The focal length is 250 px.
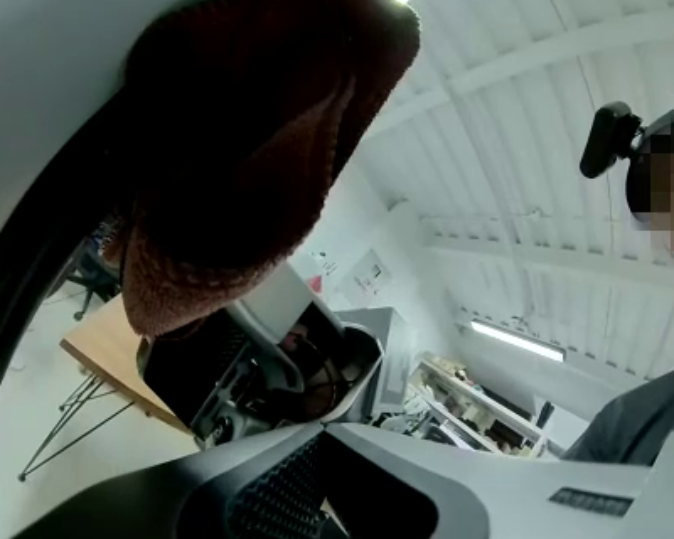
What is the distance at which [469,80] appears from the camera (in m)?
1.221

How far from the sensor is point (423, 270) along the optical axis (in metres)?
3.120

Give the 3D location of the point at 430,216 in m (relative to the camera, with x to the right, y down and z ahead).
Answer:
(1.054, -0.609, 2.791)

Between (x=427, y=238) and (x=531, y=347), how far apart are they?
169.9 centimetres

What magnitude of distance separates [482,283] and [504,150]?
1791mm

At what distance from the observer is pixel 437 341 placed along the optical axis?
3.545m

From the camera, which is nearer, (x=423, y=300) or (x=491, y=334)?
(x=491, y=334)

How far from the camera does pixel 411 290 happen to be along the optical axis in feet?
10.072

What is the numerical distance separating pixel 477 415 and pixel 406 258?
2115 millimetres

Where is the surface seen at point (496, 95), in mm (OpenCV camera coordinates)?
(993, -1107, 1302)

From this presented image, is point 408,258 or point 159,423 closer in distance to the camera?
point 159,423

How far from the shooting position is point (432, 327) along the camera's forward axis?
134.91 inches

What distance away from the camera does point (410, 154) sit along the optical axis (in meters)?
2.303

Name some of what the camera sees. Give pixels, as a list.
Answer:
- cloth (241, 137)

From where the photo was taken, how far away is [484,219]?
220.5 centimetres

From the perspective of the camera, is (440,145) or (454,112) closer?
(454,112)

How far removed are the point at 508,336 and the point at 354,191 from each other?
2.296 meters

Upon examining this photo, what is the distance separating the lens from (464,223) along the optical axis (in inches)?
96.30
